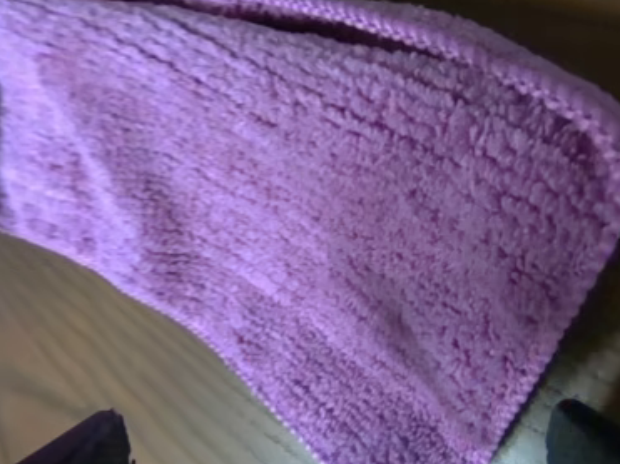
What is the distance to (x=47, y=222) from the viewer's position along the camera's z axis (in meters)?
0.190

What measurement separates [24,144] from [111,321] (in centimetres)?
6.8

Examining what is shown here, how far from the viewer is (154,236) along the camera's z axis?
154 millimetres

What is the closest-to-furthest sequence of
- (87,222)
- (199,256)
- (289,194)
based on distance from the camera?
(289,194) < (199,256) < (87,222)

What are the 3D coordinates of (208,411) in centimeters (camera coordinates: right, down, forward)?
(-3.1, 5.6, 16.7)

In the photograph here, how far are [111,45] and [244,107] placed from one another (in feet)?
0.153

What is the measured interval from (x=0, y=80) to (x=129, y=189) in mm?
70

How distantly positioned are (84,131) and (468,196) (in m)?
0.114

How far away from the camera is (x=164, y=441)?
18.0 cm

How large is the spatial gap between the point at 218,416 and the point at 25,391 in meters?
0.126

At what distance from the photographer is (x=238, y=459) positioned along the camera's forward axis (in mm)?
159

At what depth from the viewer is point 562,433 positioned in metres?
0.087

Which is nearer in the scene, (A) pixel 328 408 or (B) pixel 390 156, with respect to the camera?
(B) pixel 390 156

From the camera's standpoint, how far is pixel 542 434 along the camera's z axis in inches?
4.15

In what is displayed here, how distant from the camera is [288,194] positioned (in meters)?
0.117

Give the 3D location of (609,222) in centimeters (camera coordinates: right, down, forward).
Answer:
(4.1, -0.1, 7.2)

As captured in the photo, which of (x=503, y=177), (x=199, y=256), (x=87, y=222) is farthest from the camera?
(x=87, y=222)

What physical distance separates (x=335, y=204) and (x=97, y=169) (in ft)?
0.268

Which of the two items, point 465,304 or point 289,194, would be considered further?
point 289,194

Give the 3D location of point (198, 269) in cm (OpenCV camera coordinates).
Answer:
(-3.1, 1.1, 15.4)

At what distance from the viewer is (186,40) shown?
0.118 metres

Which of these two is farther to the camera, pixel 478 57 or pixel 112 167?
pixel 112 167

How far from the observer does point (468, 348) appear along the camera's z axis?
94 millimetres
